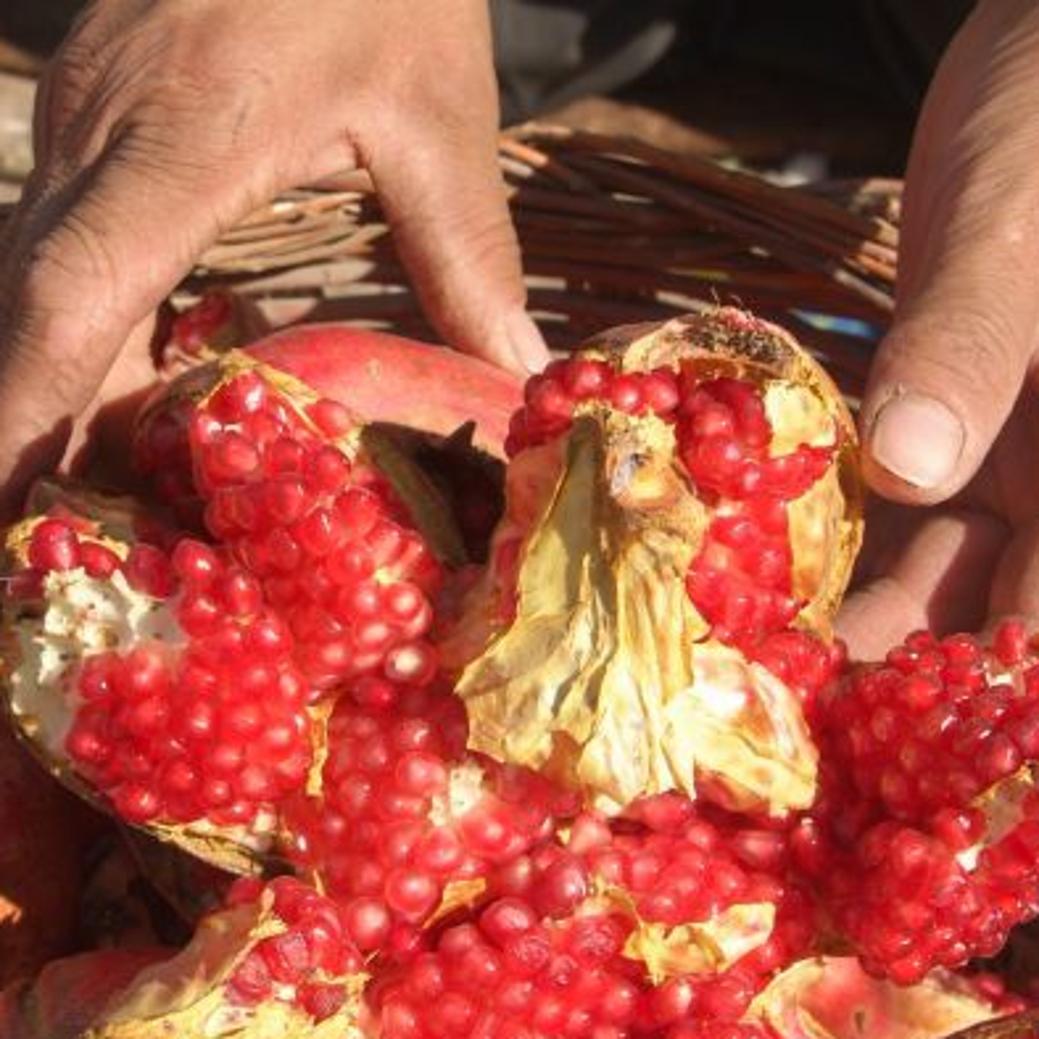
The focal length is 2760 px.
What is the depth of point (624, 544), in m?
0.461
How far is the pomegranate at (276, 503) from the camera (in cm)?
50.5
